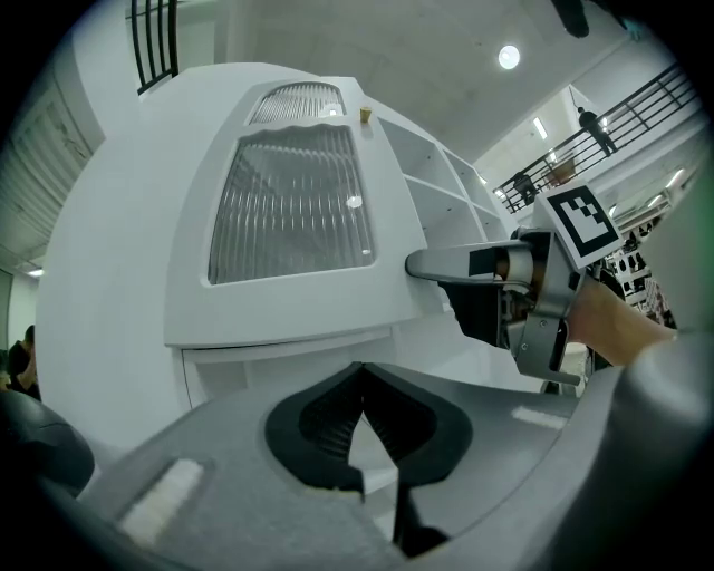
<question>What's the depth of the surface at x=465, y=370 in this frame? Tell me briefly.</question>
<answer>Estimated at 23 in.</answer>
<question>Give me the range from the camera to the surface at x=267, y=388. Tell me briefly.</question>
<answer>About 13 in.</answer>
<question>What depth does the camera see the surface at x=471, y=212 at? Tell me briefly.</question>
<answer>The camera is 18 in from the surface at x=471, y=212.</answer>
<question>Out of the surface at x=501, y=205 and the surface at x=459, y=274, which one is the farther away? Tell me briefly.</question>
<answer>The surface at x=501, y=205 is further.</answer>
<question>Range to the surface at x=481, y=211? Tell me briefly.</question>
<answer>Depth: 21 in.</answer>
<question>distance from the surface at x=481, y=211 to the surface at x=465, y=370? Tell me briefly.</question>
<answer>Best guess: 25 in.</answer>
